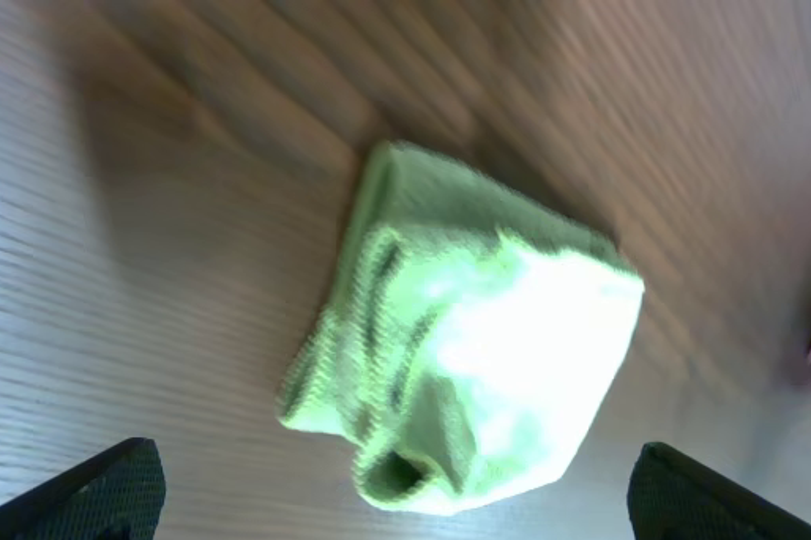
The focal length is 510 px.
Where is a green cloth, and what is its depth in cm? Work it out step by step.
Pixel: (455, 368)
Endpoints: (402, 509), (520, 195)
Size in pixels = sqrt((520 - 402)^2 + (509 - 195)^2) = 335 px
Real size ≈ 11.4 cm
Depth = focal length * real size / size in pixels = 510 * 11.4 / 335 = 17.4 cm
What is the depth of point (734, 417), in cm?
45.6
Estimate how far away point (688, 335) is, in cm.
34.6
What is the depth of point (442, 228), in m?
0.153
